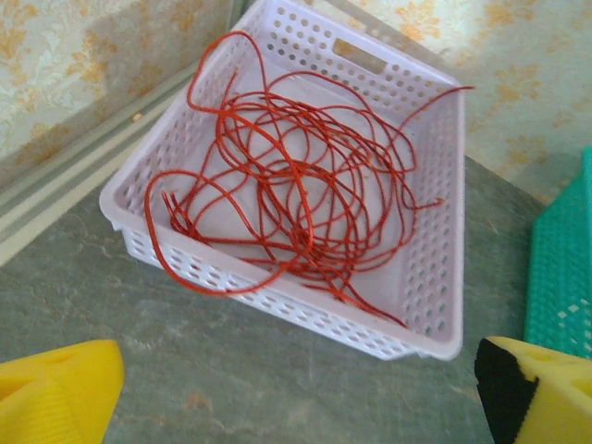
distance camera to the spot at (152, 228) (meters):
0.22
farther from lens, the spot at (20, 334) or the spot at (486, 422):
spot at (486, 422)
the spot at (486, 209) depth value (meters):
0.45
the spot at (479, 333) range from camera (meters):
0.35
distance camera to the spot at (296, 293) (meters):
0.23
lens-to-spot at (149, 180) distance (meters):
0.26
